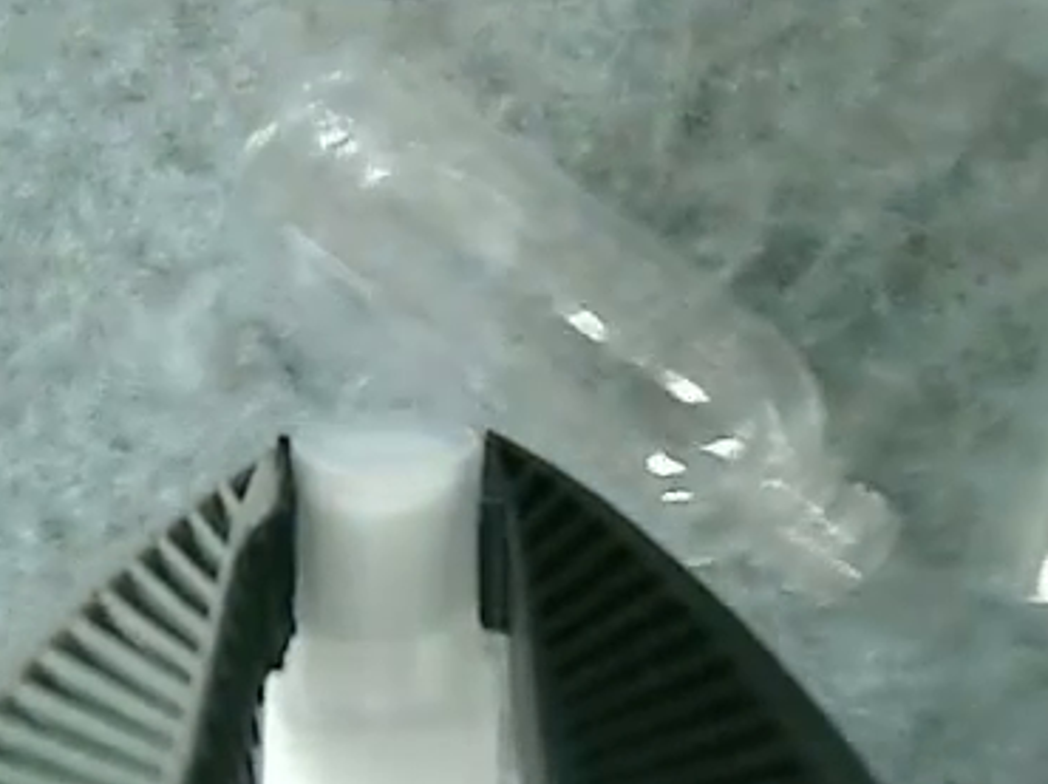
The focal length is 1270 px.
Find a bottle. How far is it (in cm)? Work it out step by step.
Position in the image: (579, 332)
Edges: (272, 112), (881, 559)
Size in the image = sqrt((881 - 272)**2 + (559 - 112)**2) = 755 px
Physical size ~ 12.6 cm
Distance from the camera = focal length * physical size / size in the image = 1270 * 12.6 / 755 = 21.2 cm
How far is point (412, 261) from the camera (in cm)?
21.7
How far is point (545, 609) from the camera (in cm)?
10.7
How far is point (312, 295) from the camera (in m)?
0.219
